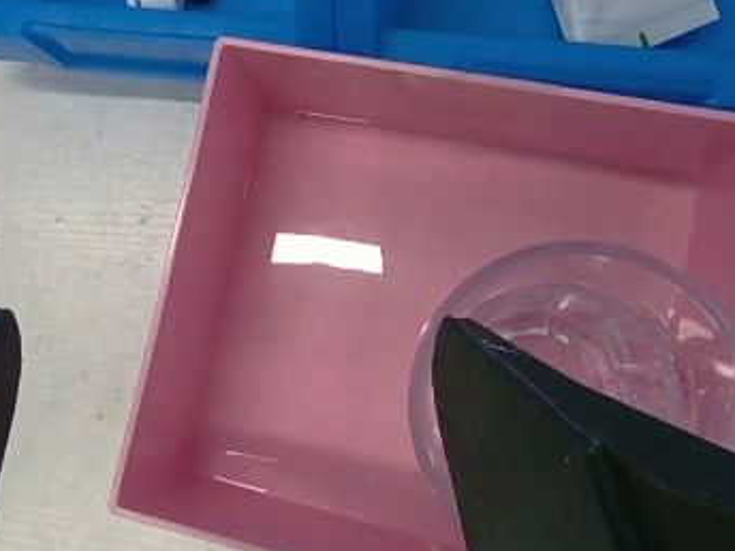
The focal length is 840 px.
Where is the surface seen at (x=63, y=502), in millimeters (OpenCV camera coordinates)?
(-118, 89, 318)

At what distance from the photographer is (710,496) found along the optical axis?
75mm

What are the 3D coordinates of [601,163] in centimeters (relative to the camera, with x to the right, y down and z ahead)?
(8.0, -3.9, 30.6)

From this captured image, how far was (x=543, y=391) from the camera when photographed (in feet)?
0.356

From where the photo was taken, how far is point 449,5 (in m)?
0.320

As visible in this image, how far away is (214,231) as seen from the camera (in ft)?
0.932

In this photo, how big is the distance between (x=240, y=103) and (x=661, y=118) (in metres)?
0.130

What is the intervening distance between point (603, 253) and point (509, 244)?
89mm

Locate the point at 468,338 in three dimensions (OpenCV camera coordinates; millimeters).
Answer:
(15, 10, 134)

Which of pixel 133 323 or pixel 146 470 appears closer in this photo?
pixel 146 470

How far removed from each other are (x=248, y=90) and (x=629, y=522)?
9.08 inches

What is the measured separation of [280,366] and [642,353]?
0.401 ft

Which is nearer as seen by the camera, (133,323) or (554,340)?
(554,340)

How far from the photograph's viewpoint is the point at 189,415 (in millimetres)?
296

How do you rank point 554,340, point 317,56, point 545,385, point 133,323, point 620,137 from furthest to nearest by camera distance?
point 133,323, point 554,340, point 620,137, point 317,56, point 545,385

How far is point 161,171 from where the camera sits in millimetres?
327

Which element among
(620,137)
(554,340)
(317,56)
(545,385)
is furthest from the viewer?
(554,340)

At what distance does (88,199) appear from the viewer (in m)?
0.328

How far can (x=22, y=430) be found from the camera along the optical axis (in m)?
0.321

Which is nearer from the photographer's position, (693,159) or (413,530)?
(693,159)

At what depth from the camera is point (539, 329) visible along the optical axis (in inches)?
11.79

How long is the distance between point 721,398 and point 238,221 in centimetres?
16.5

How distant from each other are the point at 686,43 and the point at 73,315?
9.78 inches
